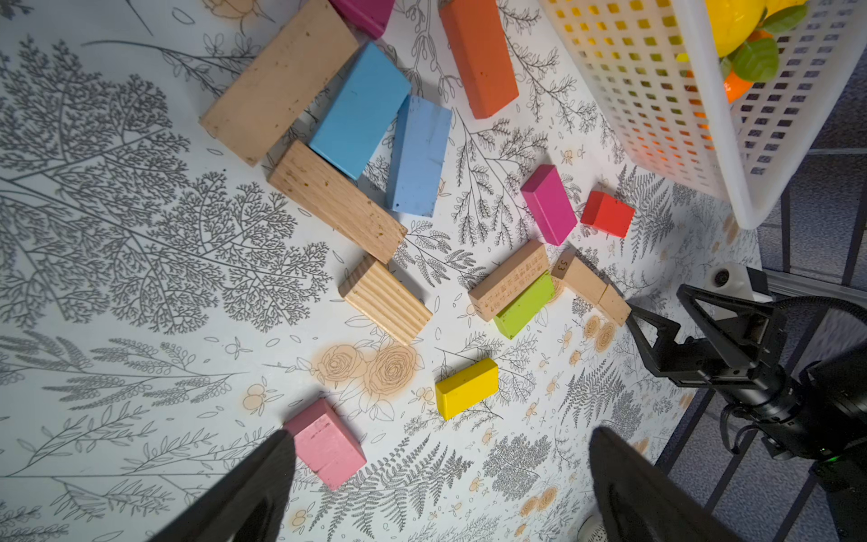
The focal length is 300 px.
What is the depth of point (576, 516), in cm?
51.5
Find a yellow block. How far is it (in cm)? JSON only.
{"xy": [474, 385], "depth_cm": 26.0}
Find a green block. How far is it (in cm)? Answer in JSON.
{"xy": [528, 303], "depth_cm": 26.4}
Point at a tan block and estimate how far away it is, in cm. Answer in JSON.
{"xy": [525, 266], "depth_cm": 25.0}
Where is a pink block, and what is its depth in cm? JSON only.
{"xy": [326, 445], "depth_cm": 20.1}
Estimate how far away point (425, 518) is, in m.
0.304
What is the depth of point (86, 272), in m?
0.131
